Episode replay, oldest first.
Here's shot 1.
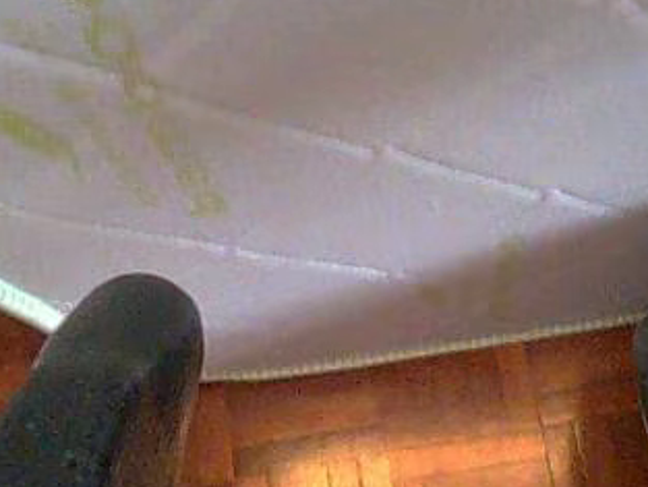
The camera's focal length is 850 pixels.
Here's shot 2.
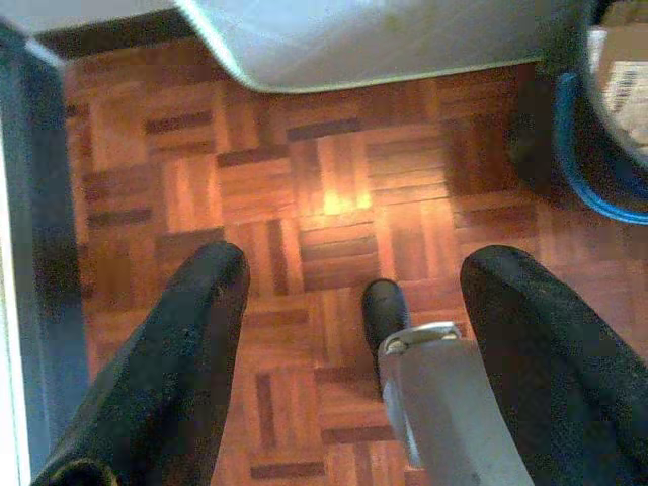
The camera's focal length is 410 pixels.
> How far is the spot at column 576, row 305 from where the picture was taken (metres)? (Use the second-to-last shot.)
0.633 m
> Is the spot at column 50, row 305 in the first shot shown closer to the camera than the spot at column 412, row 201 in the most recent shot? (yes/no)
yes
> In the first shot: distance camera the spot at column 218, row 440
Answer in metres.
0.704 m
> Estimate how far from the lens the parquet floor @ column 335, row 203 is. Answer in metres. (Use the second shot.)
0.671 m
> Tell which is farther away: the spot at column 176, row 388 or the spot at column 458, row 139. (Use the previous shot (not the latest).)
the spot at column 458, row 139
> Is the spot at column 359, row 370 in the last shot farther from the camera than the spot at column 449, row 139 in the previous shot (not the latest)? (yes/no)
yes
